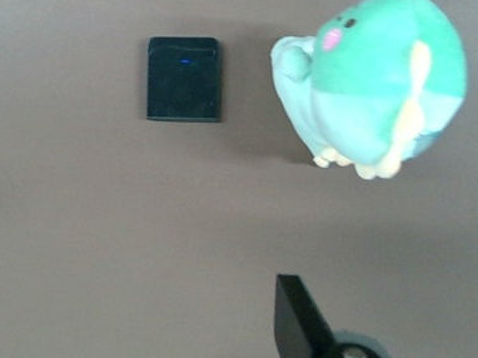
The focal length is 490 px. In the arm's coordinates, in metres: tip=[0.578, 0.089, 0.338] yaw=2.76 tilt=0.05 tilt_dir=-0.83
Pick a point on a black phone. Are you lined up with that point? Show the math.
Black phone: at (184, 64)
Where the gripper would land: (171, 136)
Offset right in the picture ≈ 0.014 m
Offset up in the picture ≈ 0.075 m
Picture right, in the arm's axes = (cos(yaw), sin(yaw)) = (cos(2.76), sin(2.76)) = (-0.928, 0.372)
Picture up, in the arm's axes = (-sin(yaw), cos(yaw)) = (-0.372, -0.928)
Move = offset right · picture right + offset up · picture up = 0.014 · (-0.928, 0.372) + 0.075 · (-0.372, -0.928) = (-0.041, -0.064) m
Goal = tip + move = (0.578, 0.089) + (-0.041, -0.064) = (0.537, 0.025) m
Distance to move = √((-0.041)² + (-0.064)²) = 0.076 m
Lined up (within 0.02 m)? 0.076 ≥ 0.02, so no
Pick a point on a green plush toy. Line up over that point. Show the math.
Green plush toy: at (371, 89)
Where the gripper would land: (171, 136)
Offset right in the picture ≈ 0.139 m
Offset up in the picture ≈ 0.057 m
Picture right, in the arm's axes = (cos(yaw), sin(yaw)) = (cos(2.76), sin(2.76)) = (-0.928, 0.372)
Picture up, in the arm's axes = (-sin(yaw), cos(yaw)) = (-0.372, -0.928)
Move = offset right · picture right + offset up · picture up = 0.139 · (-0.928, 0.372) + 0.057 · (-0.372, -0.928) = (-0.150, -0.001) m
Goal = tip + move = (0.578, 0.089) + (-0.150, -0.001) = (0.428, 0.088) m
Distance to move = √((-0.150)² + (-0.001)²) = 0.150 m
Lined up to begin with (within 0.02 m)? 0.150 ≥ 0.02, so no
